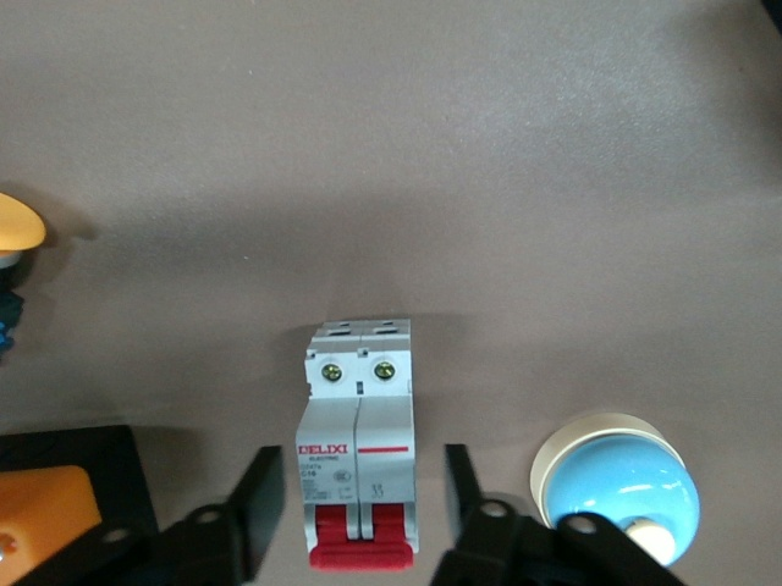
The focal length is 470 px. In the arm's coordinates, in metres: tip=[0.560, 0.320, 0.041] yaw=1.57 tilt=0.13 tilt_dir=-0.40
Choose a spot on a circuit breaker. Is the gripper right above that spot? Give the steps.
Circuit breaker: at (359, 440)
Going straight down, the gripper lands at: (362, 466)
Gap right in the picture ≈ 0.001 m
Gap up in the picture ≈ 0.022 m
Picture right, in the arm's axes = (cos(yaw), sin(yaw)) = (cos(1.57), sin(1.57)) = (0.001, 1.000)
Picture up, in the arm's axes = (-sin(yaw), cos(yaw)) = (-1.000, 0.001)
Move = gap right * picture right + gap up * picture up = 0.001 * (0.001, 1.000) + 0.022 * (-1.000, 0.001) = (-0.022, 0.001) m
Goal = tip + move = (0.560, 0.320) + (-0.022, 0.001) = (0.538, 0.321) m
Length of the move = sqrt((-0.022)^2 + 0.001^2) = 0.022 m
Lined up (within 0.02 m)? 0.022 >= 0.02, so no
